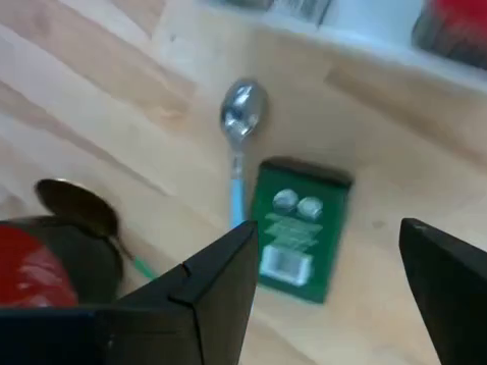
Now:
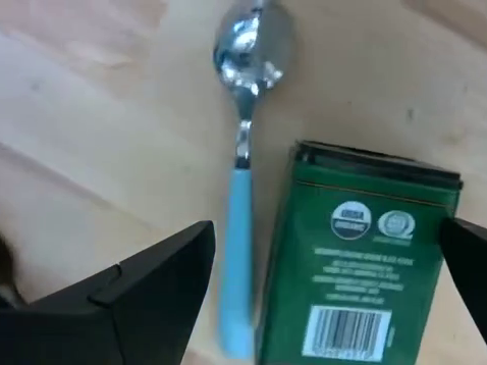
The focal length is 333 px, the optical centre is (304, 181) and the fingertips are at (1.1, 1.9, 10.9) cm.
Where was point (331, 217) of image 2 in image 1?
[274, 202]
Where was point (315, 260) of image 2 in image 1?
[265, 221]
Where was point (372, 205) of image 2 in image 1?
[298, 193]
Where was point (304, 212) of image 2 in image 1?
[259, 199]
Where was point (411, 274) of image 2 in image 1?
[321, 235]
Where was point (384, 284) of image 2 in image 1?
[306, 239]
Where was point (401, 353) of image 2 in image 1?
[317, 282]
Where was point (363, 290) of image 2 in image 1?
[293, 241]
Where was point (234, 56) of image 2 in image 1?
[232, 113]
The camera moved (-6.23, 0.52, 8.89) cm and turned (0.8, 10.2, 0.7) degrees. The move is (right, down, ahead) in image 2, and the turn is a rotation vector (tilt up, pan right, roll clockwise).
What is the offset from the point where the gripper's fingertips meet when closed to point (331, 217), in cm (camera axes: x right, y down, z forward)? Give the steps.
In image 1: (274, 202)
Lens distortion: small
Corrected for the turn = (274, 202) rotated by (-0.8, -10.2, -0.7) degrees = (213, 208)
Disparity in x = 213 − 331 = -118 px
Pixels from centre = 213 − 304 = -91 px
Depth = (focal length × move right − pixels from centre × move ahead) ÷ disparity = (333 × (-6.23) − (-91) × 8.89) ÷ (-118) = (-2074.59 − (-808.99)) ÷ (-118) = -1265.6 ÷ (-118) = 10.7 cm
Right of the camera = (x − centre x) × depth ÷ focal length = (331 − 304) × 10.7 ÷ 333 = 0.9 cm
Down from the camera = (y − centre y) × depth ÷ focal length = (217 − 181) × 10.7 ÷ 333 = 1.2 cm
Offset = (right, down, depth) − fingertips = (0.9, 1.2, 10.7) − (1.1, 1.9, 10.9) = (-0.2, -0.7, -0.2) cm
Between the fingers? yes
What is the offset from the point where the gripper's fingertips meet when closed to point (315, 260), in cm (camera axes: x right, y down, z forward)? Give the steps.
In image 1: (265, 221)
Lens distortion: small
Corrected for the turn = (265, 221) rotated by (-0.8, -10.2, -0.7) degrees = (203, 228)
Disparity in x = 203 − 315 = -112 px
Pixels from centre = 203 − 304 = -101 px
Depth = (focal length × move right − pixels from centre × move ahead) ÷ disparity = (333 × (-6.23) − (-101) × 8.89) ÷ (-112) = (-2074.59 − (-897.89)) ÷ (-112) = -1176.7 ÷ (-112) = 10.5 cm
Right of the camera = (x − centre x) × depth ÷ focal length = (315 − 304) × 10.5 ÷ 333 = 0.3 cm
Down from the camera = (y − centre y) × depth ÷ focal length = (260 − 181) × 10.5 ÷ 333 = 2.5 cm
Offset = (right, down, depth) − fingertips = (0.3, 2.5, 10.5) − (1.1, 1.9, 10.9) = (-0.8, 0.6, -0.4) cm
Between the fingers? yes
